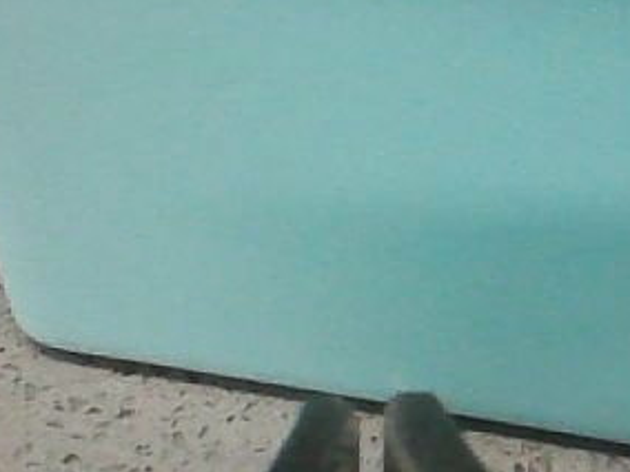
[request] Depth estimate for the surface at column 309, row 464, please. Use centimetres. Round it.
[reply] 9cm, roughly.
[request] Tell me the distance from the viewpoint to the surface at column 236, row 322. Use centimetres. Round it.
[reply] 18cm.
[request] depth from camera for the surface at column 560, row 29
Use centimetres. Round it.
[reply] That's 13cm.
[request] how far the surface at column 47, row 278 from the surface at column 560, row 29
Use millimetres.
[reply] roughly 95mm
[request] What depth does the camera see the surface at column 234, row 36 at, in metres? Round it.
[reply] Maybe 0.14m.
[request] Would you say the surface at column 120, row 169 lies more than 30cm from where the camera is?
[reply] No
